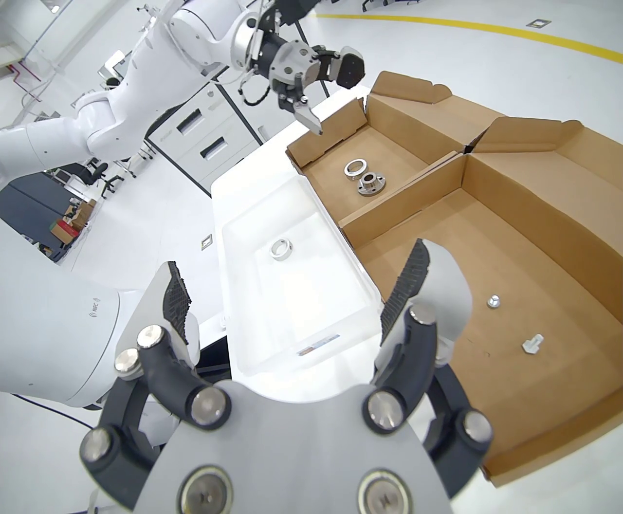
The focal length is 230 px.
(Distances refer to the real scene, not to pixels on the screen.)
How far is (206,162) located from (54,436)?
8.719 ft

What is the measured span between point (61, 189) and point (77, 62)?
238.6 cm

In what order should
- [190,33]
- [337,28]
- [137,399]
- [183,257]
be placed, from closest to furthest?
[137,399] < [190,33] < [183,257] < [337,28]

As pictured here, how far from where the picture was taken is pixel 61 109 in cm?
413.2

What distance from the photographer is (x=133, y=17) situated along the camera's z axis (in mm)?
3711

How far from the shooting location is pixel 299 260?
45.8 centimetres

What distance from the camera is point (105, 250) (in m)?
3.01

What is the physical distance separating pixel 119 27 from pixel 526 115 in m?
5.96

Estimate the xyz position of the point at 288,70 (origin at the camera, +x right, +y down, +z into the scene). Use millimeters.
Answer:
(-16, -252, 323)

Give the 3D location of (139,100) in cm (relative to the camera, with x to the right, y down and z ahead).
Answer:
(-27.2, -25.3, 38.7)

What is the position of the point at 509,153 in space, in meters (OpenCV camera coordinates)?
(0.321, -0.145, 0.334)

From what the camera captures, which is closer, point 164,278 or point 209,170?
point 164,278

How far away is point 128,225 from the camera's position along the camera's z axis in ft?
10.08

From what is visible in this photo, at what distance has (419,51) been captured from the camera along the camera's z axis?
1.92 meters

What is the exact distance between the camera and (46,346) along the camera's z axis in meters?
0.33

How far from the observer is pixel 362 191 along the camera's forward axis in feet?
1.51

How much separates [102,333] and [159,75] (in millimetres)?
441

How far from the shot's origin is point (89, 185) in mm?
4076

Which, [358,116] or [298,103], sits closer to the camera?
[298,103]

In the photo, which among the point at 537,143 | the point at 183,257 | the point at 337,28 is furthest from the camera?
the point at 337,28

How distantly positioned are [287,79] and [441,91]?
516 mm

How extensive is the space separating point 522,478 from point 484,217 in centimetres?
30.3

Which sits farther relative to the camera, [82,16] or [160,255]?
[82,16]
